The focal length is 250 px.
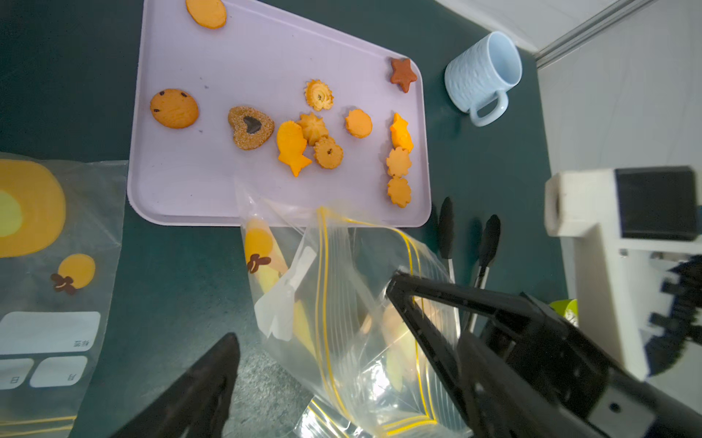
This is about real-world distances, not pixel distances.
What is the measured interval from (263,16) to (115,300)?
347 mm

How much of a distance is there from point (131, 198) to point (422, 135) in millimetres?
389

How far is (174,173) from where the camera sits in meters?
0.26

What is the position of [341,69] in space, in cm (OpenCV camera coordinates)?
(-0.8, -19.6, 36.4)

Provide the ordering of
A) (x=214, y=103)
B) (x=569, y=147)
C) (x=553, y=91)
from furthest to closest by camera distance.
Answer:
(x=553, y=91) > (x=569, y=147) > (x=214, y=103)

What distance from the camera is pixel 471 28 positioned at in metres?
0.52

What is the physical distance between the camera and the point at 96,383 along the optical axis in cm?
21.3

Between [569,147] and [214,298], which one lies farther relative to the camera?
[569,147]

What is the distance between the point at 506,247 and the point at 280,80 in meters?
0.47

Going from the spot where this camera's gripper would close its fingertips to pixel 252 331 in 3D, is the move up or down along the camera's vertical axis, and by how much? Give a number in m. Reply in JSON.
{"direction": "down", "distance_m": 0.073}

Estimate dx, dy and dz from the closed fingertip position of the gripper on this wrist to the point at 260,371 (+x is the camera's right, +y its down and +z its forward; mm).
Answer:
(-95, 113, 172)

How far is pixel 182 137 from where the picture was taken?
0.27 metres

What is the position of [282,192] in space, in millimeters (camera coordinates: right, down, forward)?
(-79, -22, 303)

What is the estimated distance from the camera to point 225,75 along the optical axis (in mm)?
292

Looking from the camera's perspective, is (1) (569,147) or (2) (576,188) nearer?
(2) (576,188)

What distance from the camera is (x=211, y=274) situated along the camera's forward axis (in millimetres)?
260

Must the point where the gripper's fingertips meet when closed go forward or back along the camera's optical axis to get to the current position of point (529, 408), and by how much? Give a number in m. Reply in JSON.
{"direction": "back", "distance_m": 0.033}

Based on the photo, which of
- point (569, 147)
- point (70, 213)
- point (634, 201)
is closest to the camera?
point (634, 201)

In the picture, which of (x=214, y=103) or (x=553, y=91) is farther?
(x=553, y=91)

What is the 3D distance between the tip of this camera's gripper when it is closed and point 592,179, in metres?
0.14

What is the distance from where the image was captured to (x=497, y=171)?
19.27 inches

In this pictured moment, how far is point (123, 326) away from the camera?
225 millimetres

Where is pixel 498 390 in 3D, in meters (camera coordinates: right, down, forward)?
(0.044, 0.049, 0.072)

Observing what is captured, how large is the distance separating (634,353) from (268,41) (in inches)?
15.97

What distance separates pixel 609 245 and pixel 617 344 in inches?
1.51

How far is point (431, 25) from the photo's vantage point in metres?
0.47

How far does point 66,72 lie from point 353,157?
304mm
